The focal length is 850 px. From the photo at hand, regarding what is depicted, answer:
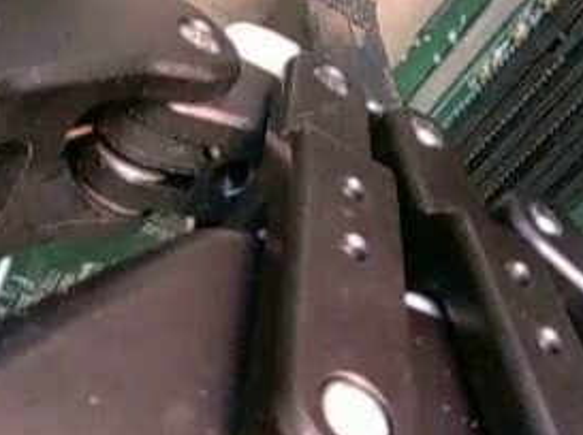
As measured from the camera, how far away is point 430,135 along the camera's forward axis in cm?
13.0

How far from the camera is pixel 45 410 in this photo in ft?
0.208

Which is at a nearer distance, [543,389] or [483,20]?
[543,389]

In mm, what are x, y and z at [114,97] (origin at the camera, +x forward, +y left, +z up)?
(107, 22, 15)

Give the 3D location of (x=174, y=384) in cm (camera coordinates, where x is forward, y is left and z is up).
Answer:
(7.2, 1.0, -1.5)

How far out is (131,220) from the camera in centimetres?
12.3

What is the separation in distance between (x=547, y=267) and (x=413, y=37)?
0.190 ft

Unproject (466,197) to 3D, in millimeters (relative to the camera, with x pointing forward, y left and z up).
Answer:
(118, -24, 3)

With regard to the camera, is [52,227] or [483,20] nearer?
[52,227]

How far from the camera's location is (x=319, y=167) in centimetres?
10.0

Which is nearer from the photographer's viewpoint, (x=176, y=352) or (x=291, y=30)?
(x=176, y=352)

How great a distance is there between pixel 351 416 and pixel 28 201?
0.062 meters

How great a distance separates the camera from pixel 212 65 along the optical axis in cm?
11.6

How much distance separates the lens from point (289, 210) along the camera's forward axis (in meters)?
0.092

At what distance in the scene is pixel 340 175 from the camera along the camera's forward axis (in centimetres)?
10.1

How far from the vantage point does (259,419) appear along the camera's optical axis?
0.069 m

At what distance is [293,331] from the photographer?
0.075 metres

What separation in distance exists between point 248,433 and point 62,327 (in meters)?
0.018

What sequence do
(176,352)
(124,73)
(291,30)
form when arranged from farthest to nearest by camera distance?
(291,30) > (124,73) > (176,352)

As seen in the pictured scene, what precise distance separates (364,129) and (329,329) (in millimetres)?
50

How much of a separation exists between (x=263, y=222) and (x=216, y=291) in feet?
0.069

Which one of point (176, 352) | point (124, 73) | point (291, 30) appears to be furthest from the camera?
point (291, 30)
